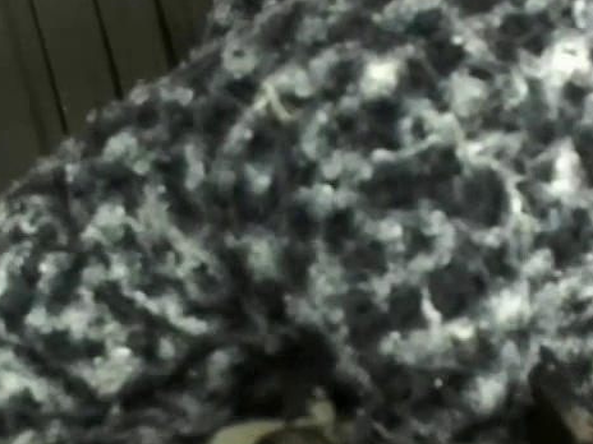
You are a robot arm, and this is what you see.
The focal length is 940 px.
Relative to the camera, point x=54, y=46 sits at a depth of twenty-seven centimetres.
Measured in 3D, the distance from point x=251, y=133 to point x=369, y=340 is four centimetres.
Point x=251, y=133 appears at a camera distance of fifteen centimetres.
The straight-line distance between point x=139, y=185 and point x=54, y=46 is thirteen centimetres.
